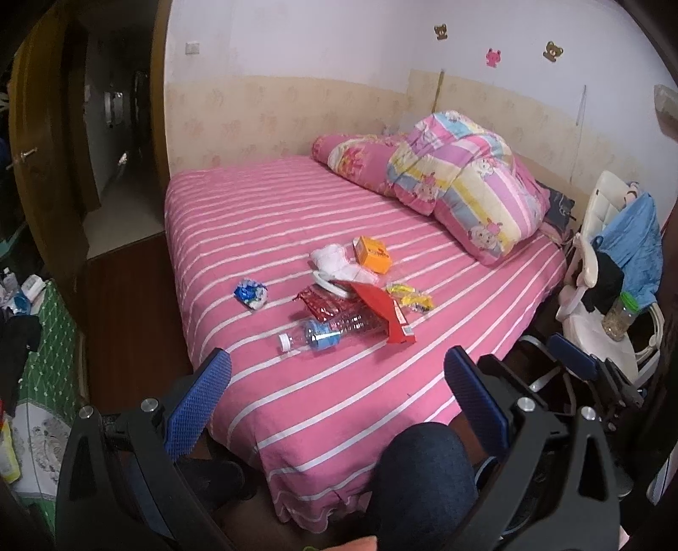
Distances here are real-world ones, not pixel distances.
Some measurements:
* **spatial distance the spot at x=279, y=402 to the spot at x=488, y=113:** 221.6 cm
* **range to the spot at x=426, y=471:** 26.2 cm
* **the spot at x=279, y=402 depth estimate:** 39.1 cm
* **the spot at x=488, y=113 distance from viewpoint:** 147.2 cm
